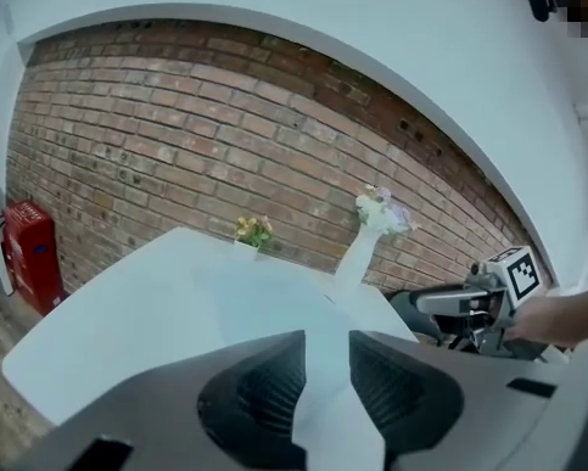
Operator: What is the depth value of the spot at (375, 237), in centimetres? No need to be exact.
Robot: 55 centimetres
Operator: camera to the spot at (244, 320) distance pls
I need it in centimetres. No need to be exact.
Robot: 35 centimetres
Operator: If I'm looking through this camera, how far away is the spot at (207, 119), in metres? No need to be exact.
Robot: 0.54 metres
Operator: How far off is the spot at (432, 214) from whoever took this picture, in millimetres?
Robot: 643 millimetres
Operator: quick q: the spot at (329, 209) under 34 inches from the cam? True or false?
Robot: True
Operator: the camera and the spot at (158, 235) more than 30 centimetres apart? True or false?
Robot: True
